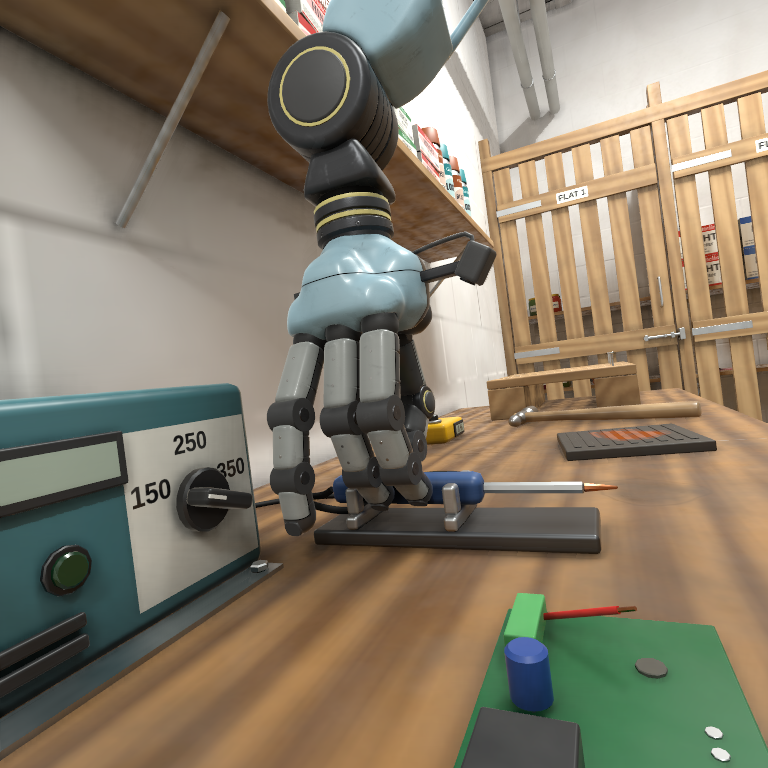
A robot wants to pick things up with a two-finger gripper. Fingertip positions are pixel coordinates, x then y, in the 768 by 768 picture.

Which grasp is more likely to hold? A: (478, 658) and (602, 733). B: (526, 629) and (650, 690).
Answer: A

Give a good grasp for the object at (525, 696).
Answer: [[474, 691], [590, 691]]

